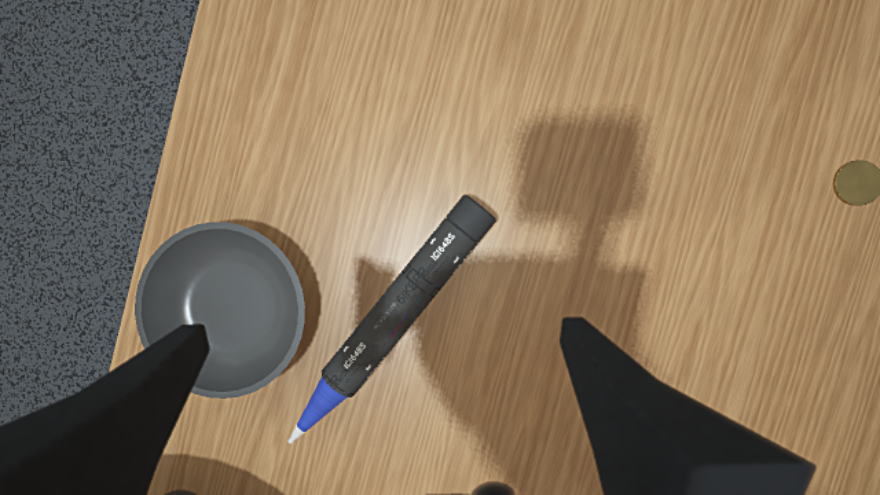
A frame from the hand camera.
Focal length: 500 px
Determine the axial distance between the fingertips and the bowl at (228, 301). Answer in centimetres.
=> 10.4
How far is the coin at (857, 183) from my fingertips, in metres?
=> 0.217
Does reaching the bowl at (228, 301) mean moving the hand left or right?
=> left
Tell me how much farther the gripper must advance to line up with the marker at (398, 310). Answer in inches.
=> 3.2
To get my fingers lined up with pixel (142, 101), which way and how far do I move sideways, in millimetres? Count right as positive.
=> -126
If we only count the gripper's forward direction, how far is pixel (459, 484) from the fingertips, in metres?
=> 0.062
